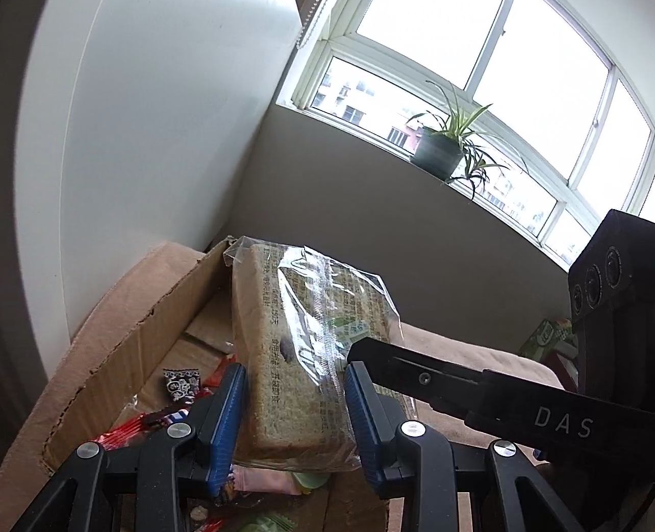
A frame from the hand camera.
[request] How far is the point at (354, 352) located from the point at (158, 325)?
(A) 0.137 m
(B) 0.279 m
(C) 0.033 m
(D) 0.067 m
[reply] (A) 0.137 m
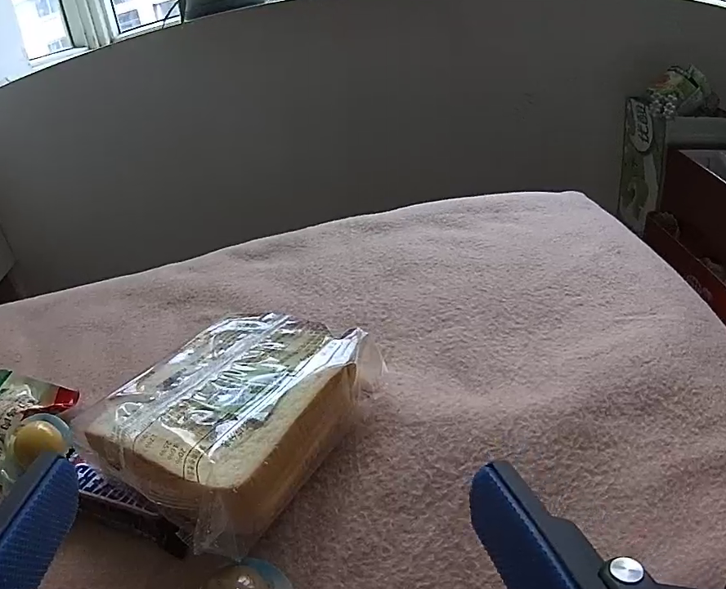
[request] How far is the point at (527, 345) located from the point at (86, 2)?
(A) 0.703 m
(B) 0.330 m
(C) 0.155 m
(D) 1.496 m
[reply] (D) 1.496 m
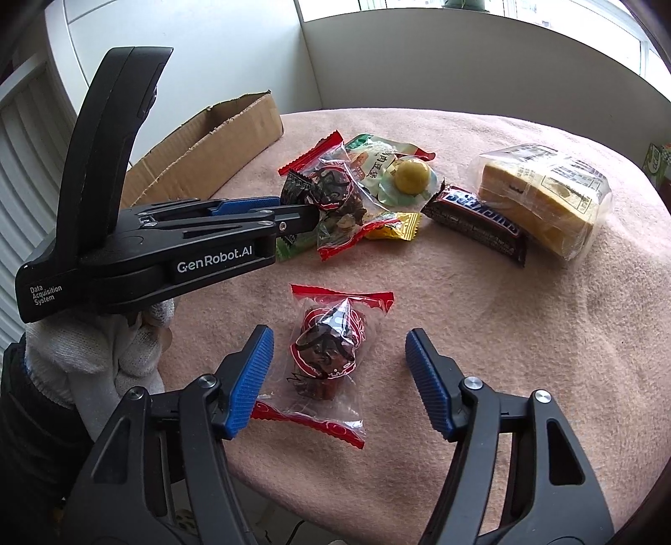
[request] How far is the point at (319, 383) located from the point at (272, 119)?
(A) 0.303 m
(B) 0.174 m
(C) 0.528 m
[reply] (A) 0.303 m
